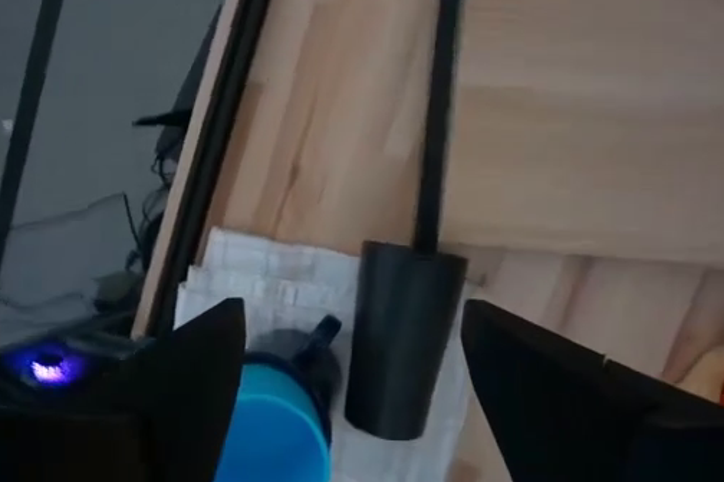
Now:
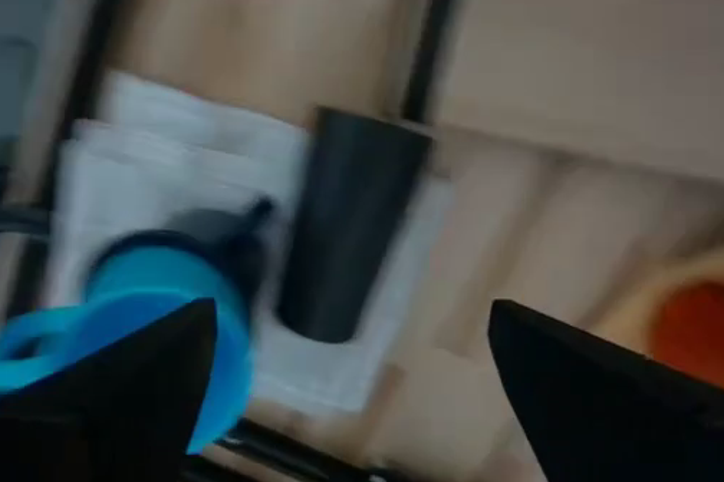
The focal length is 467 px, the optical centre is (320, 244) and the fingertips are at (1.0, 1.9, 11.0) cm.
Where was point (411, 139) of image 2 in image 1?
[446, 260]
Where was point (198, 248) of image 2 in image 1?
[279, 363]
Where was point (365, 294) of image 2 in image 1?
[427, 396]
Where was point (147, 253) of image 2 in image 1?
[242, 369]
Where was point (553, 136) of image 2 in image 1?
[562, 243]
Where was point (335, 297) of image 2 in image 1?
[397, 399]
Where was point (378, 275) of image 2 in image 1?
[437, 379]
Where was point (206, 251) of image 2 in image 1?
[285, 365]
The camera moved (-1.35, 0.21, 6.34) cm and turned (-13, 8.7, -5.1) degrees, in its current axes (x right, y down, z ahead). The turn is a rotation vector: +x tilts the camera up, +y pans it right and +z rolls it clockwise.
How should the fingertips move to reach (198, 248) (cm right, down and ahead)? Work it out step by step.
Match in image 1: (279, 363)
Lens distortion: small
With the camera's turn undone = (279, 363) rotated by (13, -8.7, 5.1) degrees = (202, 249)
Shift in x = 202 - 198 = 4 px, too small to triangulate
Depth by eye ~ 25.9 cm
Right of the camera = (x - centre x) * depth / focal length = (198 - 320) * 25.9 / 467 = -6.8 cm
Down from the camera = (y - centre y) * depth / focal length = (248 - 244) * 25.9 / 467 = 0.2 cm
From the fingertips = (right, down, depth) - fingertips = (-6.8, 0.2, 25.9) - (1.0, 1.9, 11.0) = (-7.8, -1.7, 14.9) cm
Between the fingers? no
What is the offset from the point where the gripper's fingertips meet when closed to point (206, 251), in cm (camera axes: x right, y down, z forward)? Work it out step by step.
Match in image 1: (285, 365)
Lens distortion: small
With the camera's turn undone = (285, 365) rotated by (13, -8.7, 5.1) degrees = (208, 251)
Shift in x = 208 - 206 = 2 px, too small to triangulate
Depth by eye ~ 26.0 cm
Right of the camera = (x - centre x) * depth / focal length = (206 - 320) * 26.0 / 467 = -6.3 cm
Down from the camera = (y - centre y) * depth / focal length = (251 - 244) * 26.0 / 467 = 0.4 cm
From the fingertips = (right, down, depth) - fingertips = (-6.3, 0.4, 26.0) - (1.0, 1.9, 11.0) = (-7.3, -1.5, 15.0) cm
Between the fingers? no
